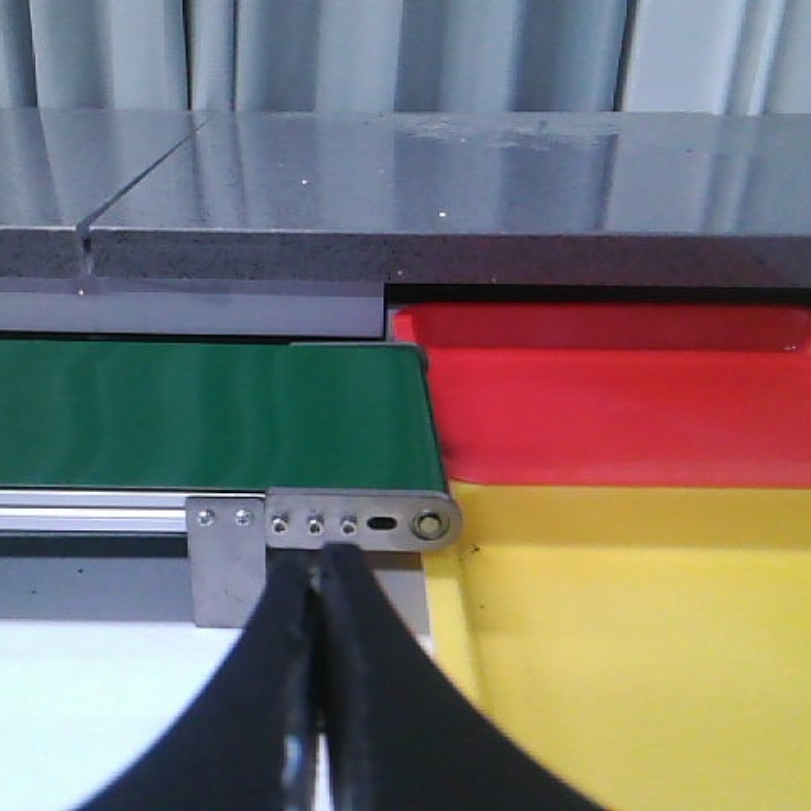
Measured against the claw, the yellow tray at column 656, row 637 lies right.
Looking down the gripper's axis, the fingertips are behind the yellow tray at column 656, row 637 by 0.20 meters.
